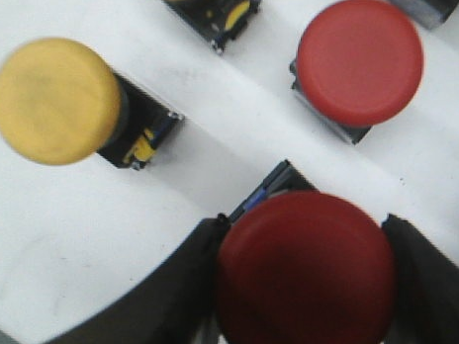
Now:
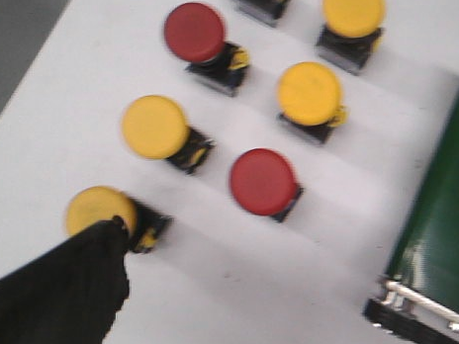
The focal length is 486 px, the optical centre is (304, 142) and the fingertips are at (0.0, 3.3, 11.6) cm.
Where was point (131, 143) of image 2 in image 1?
out of view
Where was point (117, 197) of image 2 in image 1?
[91, 62]
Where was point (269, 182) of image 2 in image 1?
[376, 60]
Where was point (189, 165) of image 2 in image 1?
[220, 31]
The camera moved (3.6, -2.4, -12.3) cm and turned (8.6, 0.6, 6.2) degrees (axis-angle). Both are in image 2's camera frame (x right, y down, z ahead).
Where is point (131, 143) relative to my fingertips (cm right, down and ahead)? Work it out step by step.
Match in image 1: out of view, so can't triangulate
Depth by eye ≈ 27.6 cm
Right of the camera = (x - centre x) × depth / focal length = (131 - 304) × 27.6 / 486 = -9.8 cm
Down from the camera = (y - centre y) × depth / focal length = (143 - 142) × 27.6 / 486 = 0.1 cm
Offset = (right, down, depth) - fingertips = (-9.8, 0.1, 27.6) - (0.0, 3.3, 11.6) = (-9.8, -3.2, 16.0) cm
If I closed now, would that point be between the fingertips? no
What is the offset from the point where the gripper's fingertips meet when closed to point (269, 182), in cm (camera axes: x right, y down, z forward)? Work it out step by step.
Match in image 1: (376, 60)
Lens distortion: small
Corrected for the turn = (376, 60) rotated by (-8.6, -0.6, -6.2) degrees = (365, 127)
Shift in x = 365 - 269 = 96 px
Pixels from centre = 365 - 304 = 61 px
Depth = (focal length × move right - pixels from centre × move ahead) / shift = (486 × 3.6 - 61 × (-12.3)) / 96 = (1749.6 - (-750.3)) / 96 = 2499.9 / 96 = 26.0 cm
Right of the camera = (x - centre x) × depth / focal length = (269 - 304) × 26.0 / 486 = -1.9 cm
Down from the camera = (y - centre y) × depth / focal length = (182 - 142) × 26.0 / 486 = 2.1 cm
Offset = (right, down, depth) - fingertips = (-1.9, 2.1, 26.0) - (0.0, 3.3, 11.6) = (-1.9, -1.2, 14.4) cm
If I closed now, would that point be between the fingertips? no
